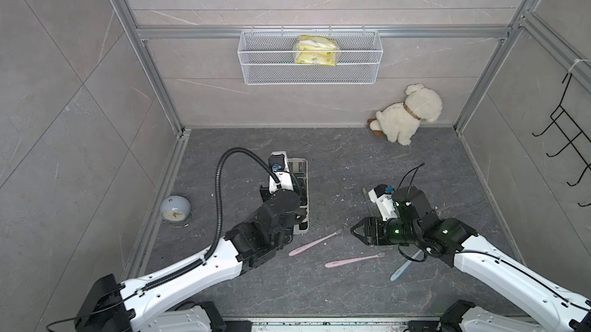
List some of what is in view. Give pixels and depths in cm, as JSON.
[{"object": "white wire mesh basket", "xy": [293, 58], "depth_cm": 89.6}, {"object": "yellow wipes packet", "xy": [311, 50], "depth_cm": 89.0}, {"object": "white plush dog toy", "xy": [396, 121], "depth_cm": 111.9}]
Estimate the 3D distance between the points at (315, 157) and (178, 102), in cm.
59.5
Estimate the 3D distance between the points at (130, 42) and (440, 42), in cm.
101.0
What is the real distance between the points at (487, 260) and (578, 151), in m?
0.47
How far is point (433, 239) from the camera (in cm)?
57.0
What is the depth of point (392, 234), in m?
0.68
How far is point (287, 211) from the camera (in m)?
0.52
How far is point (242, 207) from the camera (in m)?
1.00
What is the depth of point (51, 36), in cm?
64.8
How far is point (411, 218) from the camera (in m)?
0.62
